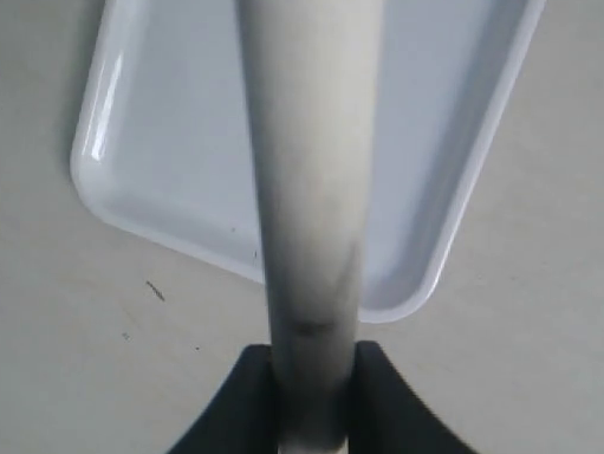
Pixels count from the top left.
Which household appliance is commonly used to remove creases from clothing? An iron.
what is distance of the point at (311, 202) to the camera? 7.4 centimetres.
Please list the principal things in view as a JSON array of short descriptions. ["white tray", "pale elongated object", "black gripper jaws", "light grey surface"]
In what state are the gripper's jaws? The jaws are closed around a pale, elongated object.
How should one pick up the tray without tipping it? Grasp it by its raised rim and keep it level while lifting.
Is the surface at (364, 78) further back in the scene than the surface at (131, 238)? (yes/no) No.
